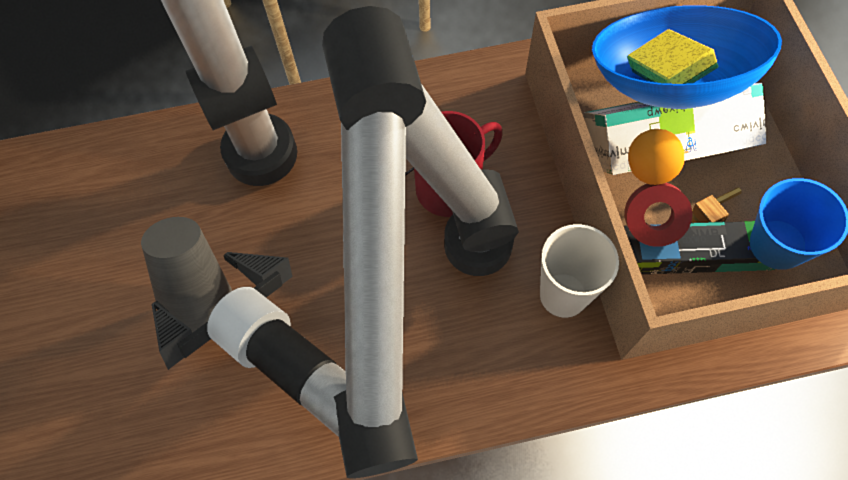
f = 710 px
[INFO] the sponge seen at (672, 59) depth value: 791 mm
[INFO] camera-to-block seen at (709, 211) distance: 831 mm
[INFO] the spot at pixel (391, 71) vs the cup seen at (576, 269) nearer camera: The spot at pixel (391, 71)
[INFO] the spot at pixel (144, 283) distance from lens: 846 mm
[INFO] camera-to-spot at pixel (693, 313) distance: 692 mm
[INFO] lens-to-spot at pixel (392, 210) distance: 531 mm
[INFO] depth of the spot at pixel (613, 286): 771 mm
